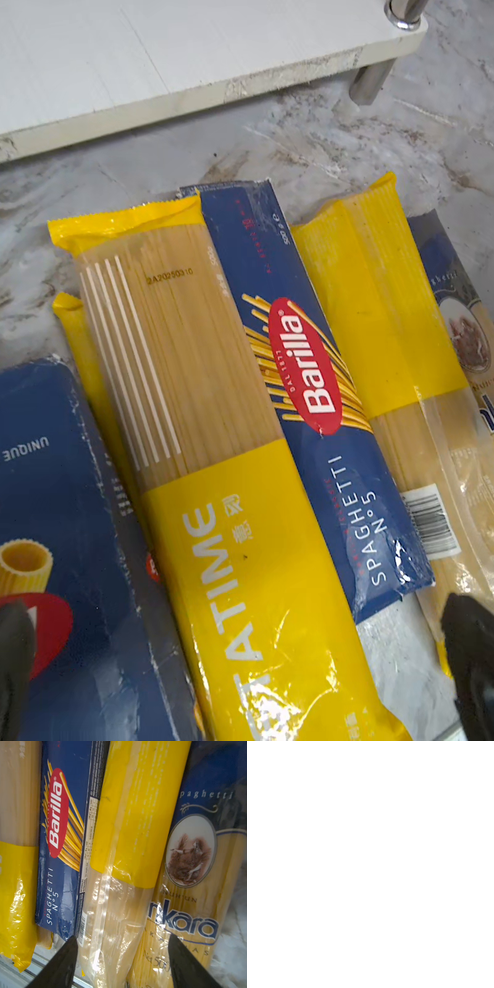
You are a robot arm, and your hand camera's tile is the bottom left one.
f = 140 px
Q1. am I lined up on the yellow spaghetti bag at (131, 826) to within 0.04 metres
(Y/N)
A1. N.

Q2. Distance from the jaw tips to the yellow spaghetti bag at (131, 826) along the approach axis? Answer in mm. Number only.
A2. 52

